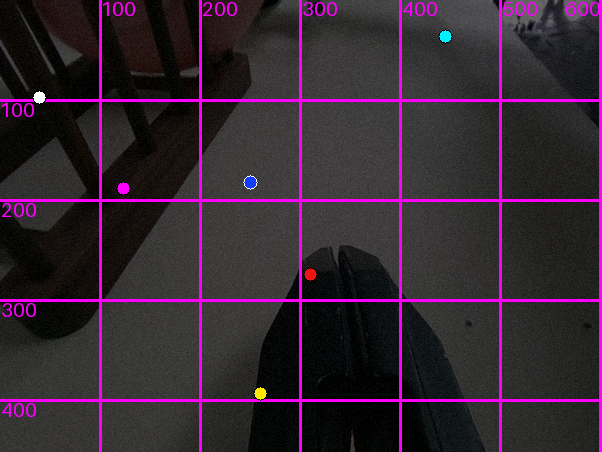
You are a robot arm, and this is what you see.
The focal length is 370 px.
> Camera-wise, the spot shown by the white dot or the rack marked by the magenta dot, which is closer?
The spot shown by the white dot
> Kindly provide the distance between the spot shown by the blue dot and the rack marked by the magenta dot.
Roughly 5.8 cm
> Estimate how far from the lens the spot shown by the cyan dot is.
Roughly 32.0 cm
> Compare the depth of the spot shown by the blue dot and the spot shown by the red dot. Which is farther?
The spot shown by the blue dot
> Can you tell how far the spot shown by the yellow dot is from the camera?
Roughly 6.0 cm
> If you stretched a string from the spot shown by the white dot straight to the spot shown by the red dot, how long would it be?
Roughly 10.9 cm
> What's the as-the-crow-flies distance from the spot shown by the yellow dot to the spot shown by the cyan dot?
Roughly 35.0 cm
